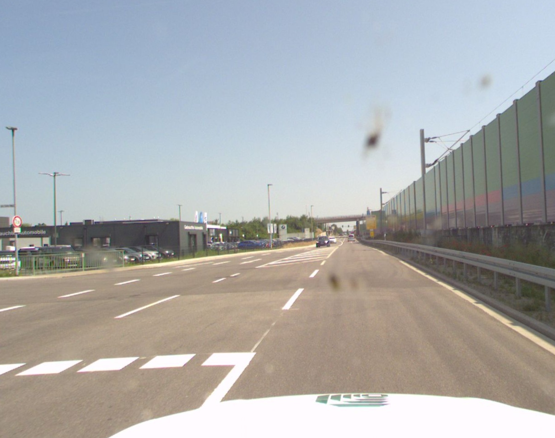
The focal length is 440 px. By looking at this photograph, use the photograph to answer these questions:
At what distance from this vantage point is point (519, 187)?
49.8 ft

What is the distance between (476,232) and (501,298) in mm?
12791

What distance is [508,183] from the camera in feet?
54.2

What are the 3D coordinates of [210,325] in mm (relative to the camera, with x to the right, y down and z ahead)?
(-1021, 1729, 7489)

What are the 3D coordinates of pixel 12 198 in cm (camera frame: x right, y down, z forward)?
(-1304, -101, 2490)

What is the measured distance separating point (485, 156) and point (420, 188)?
18845 mm

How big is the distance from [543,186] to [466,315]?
871 centimetres

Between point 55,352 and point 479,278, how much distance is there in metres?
10.3

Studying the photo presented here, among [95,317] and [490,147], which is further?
[490,147]

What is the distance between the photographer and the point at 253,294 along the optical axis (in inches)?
435

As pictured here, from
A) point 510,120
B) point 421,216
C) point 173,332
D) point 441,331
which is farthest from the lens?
point 421,216

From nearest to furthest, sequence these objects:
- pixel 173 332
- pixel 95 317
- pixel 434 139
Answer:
pixel 173 332, pixel 95 317, pixel 434 139

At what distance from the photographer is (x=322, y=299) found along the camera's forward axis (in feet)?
31.5

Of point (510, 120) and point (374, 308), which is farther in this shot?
point (510, 120)

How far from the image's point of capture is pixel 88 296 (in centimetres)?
1386

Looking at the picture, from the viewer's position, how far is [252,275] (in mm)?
17174

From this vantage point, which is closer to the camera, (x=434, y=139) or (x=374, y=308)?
(x=374, y=308)

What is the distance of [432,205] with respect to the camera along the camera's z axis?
106 feet

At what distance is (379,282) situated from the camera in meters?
12.4

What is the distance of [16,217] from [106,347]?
21.3 metres

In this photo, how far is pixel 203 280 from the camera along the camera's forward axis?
16094mm

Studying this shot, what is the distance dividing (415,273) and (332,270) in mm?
3422

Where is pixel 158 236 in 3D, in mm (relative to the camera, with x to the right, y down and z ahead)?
(-12619, 1942, 52175)
